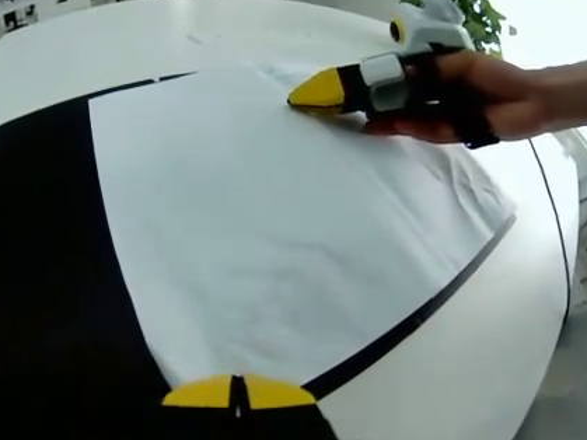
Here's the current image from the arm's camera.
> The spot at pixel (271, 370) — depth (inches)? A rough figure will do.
Around 5 in.
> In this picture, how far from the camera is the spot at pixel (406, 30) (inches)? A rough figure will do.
Around 9 in.
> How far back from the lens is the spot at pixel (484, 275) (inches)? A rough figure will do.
Around 8 in.
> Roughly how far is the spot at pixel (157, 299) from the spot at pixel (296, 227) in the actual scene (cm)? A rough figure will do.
Around 9 cm.
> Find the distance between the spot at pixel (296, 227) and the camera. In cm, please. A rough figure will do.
Around 17 cm.
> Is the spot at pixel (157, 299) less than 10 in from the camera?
Yes.
